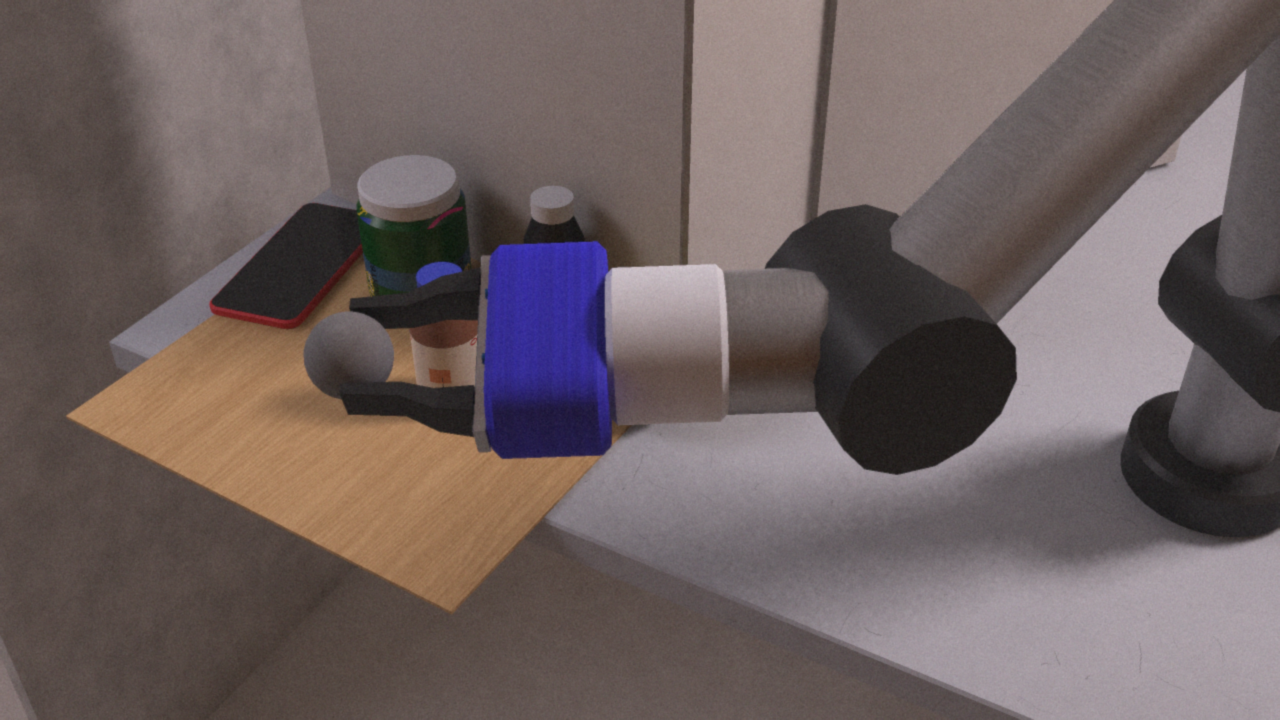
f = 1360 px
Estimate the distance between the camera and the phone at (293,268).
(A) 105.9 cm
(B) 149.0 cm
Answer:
(A)
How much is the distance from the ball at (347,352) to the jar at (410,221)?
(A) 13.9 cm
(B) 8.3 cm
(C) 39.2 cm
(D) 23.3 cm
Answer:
(C)
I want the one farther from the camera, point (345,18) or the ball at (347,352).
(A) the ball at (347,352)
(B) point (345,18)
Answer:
(B)
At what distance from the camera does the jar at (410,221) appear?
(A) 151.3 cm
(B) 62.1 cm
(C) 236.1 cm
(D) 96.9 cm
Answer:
(D)
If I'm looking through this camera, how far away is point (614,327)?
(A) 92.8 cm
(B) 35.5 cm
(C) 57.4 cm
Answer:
(C)
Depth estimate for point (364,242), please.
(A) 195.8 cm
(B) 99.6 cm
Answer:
(B)
